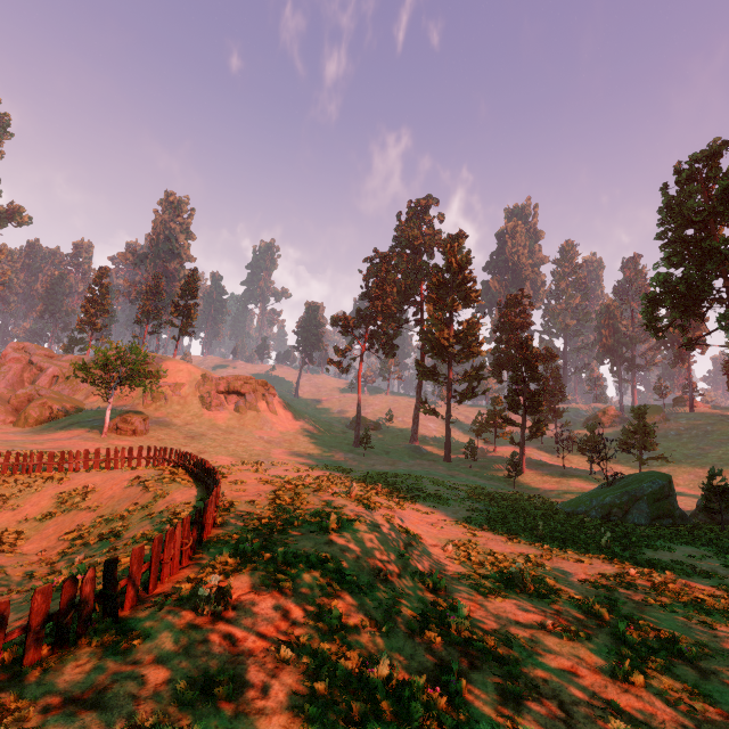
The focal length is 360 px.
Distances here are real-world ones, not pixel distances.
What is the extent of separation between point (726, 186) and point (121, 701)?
36.8 m

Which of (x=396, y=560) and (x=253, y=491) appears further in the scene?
(x=253, y=491)

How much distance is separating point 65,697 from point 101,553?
338 inches

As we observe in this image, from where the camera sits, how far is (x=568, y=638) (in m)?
8.46

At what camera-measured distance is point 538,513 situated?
24.3 meters

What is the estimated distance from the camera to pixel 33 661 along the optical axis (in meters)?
6.05

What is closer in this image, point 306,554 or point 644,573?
point 306,554

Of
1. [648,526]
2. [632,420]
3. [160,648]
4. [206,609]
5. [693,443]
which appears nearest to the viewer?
[160,648]

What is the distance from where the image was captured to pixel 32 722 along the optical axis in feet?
16.3

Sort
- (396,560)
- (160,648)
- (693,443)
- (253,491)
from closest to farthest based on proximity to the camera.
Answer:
(160,648)
(396,560)
(253,491)
(693,443)

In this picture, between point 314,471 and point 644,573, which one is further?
point 314,471

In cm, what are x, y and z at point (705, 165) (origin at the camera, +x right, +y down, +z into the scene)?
(2896, -1687, 3094)

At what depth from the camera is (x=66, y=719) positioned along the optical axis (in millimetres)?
4996

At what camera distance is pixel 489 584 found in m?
11.3

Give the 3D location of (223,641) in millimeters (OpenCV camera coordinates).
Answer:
(-2588, 5104, 6707)

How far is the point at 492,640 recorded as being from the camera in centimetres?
802

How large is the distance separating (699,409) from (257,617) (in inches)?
3383

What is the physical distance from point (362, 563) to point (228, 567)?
3.53 metres

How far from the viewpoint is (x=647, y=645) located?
27.6ft

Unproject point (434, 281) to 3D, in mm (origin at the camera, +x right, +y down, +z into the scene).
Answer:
(10018, -11810, 52125)

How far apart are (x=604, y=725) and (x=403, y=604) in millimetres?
4248

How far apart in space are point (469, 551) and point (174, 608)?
10812 mm

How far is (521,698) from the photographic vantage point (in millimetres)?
6453
